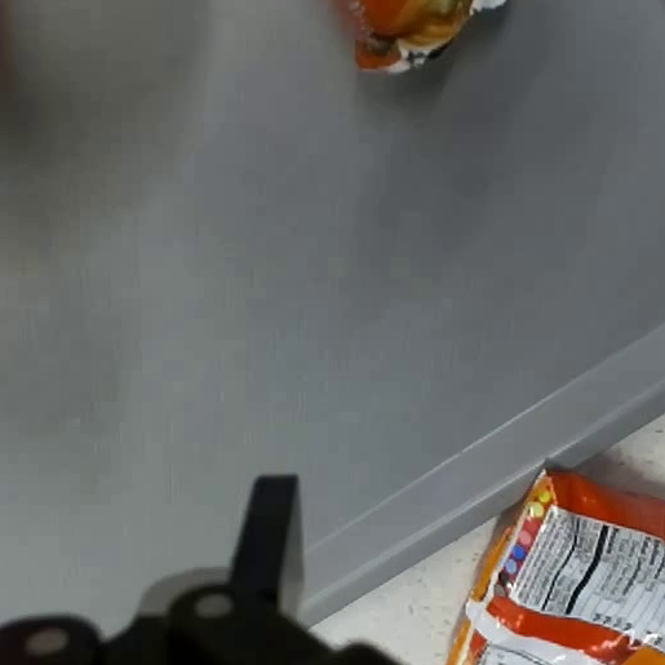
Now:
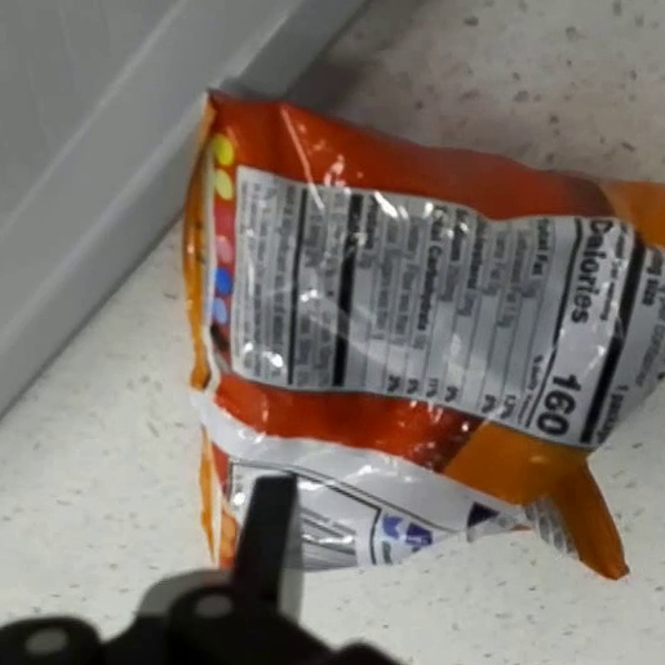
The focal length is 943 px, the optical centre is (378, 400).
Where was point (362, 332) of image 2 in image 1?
[589, 590]
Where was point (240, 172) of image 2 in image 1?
[552, 507]
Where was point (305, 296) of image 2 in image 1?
[566, 569]
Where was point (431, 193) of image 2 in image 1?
[642, 529]
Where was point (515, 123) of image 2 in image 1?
out of view
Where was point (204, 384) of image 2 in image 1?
[480, 598]
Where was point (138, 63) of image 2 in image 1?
[493, 434]
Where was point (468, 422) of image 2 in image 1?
[635, 644]
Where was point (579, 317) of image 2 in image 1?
out of view
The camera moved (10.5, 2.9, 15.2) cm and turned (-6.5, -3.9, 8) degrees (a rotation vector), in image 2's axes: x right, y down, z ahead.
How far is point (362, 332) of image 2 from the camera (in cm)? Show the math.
In image 1: (589, 590)
Lens distortion: small
Corrected for the turn = (589, 590) rotated by (6.5, 3.9, -8) degrees = (671, 448)
Disparity in x = 671 - 362 = 309 px
Pixels from centre = 671 - 378 = 293 px
Depth = (focal length * move right - pixels from centre * move ahead) / disparity = (943 * 10.5 - 293 * 15.2) / 309 = (9901.5 - 4453.6) / 309 = 5447.9 / 309 = 17.6 cm
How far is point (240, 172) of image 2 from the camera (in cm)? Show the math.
In image 1: (552, 507)
Lens distortion: small
Corrected for the turn = (552, 507) rotated by (6.5, 3.9, -8) degrees = (624, 371)
Disparity in x = 624 - 240 = 384 px
Pixels from centre = 624 - 378 = 246 px
Depth = (focal length * move right - pixels from centre * move ahead) / disparity = (943 * 10.5 - 246 * 15.2) / 384 = (9901.5 - 3739.2) / 384 = 6162.3 / 384 = 16.0 cm
